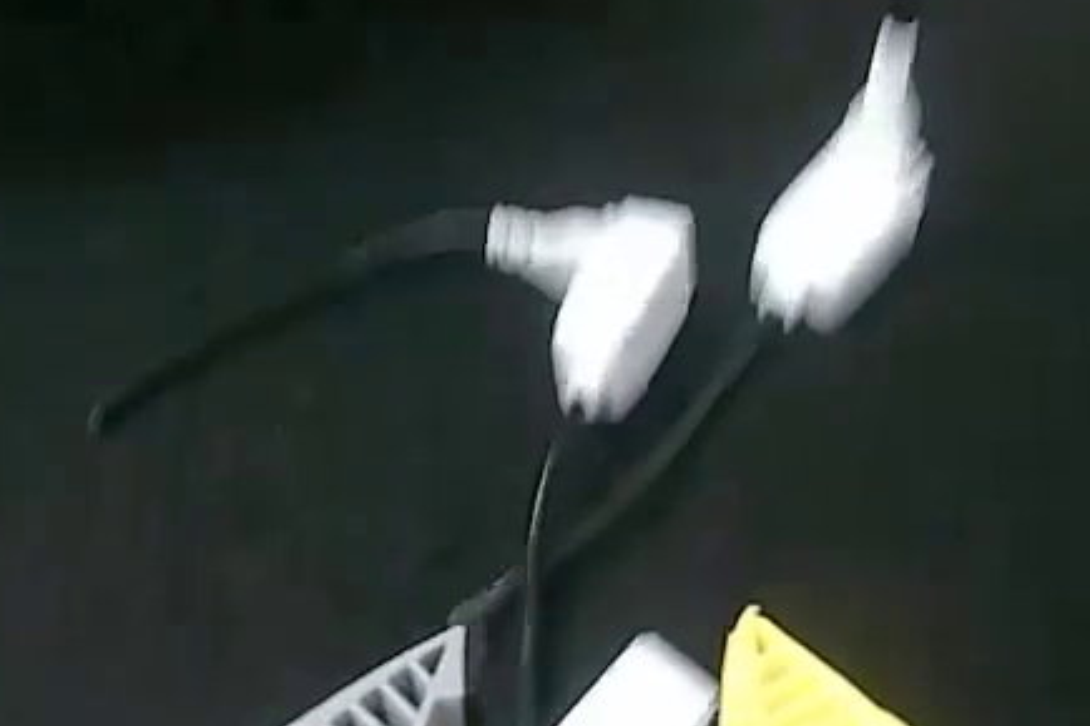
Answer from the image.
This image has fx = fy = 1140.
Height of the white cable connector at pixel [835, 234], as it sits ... 4.2 centimetres.
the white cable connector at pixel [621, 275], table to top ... 2.6 centimetres.
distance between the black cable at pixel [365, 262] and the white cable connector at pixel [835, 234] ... 12.9 centimetres.
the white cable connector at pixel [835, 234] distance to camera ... 29.8 centimetres.
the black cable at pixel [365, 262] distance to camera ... 32.5 centimetres.
